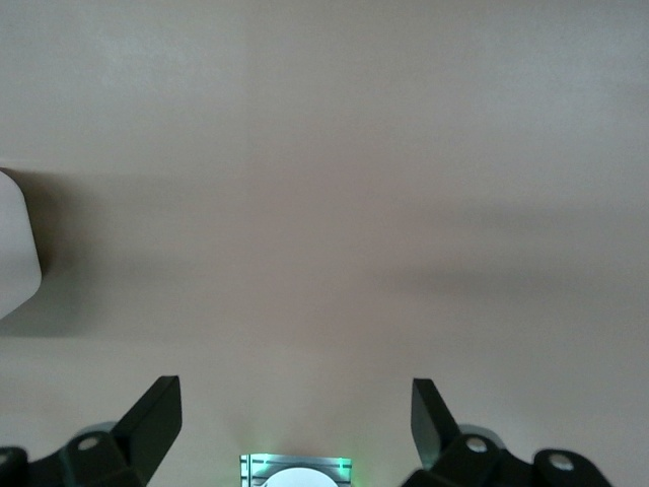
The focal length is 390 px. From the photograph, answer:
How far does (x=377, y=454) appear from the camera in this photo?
2.176 ft

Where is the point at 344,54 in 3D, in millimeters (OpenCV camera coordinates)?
(21, -233, 476)

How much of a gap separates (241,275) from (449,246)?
0.978ft

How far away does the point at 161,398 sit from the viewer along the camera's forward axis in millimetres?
131

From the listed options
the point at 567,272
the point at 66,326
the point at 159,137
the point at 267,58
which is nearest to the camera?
the point at 267,58

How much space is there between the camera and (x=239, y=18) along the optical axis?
18.33 inches

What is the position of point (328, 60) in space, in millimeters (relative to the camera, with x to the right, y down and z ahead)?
(1, -226, 478)

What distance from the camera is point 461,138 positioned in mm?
504

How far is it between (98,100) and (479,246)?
539 millimetres

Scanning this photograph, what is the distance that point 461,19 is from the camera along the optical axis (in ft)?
1.52

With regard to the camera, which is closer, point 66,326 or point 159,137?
point 159,137

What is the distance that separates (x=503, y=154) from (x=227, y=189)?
0.37 m

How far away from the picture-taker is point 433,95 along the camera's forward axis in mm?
488

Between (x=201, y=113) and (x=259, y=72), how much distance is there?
90mm

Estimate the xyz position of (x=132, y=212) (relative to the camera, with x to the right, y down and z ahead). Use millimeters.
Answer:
(-270, -45, 542)

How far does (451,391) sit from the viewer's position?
0.62m

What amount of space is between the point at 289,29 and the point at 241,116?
118mm

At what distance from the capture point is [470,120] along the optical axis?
49.7cm

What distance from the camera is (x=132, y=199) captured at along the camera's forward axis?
536 mm

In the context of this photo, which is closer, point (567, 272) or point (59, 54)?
point (59, 54)

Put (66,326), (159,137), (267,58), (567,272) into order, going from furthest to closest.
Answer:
(66,326) → (567,272) → (159,137) → (267,58)

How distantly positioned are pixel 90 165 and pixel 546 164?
1.985 ft

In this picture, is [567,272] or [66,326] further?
[66,326]
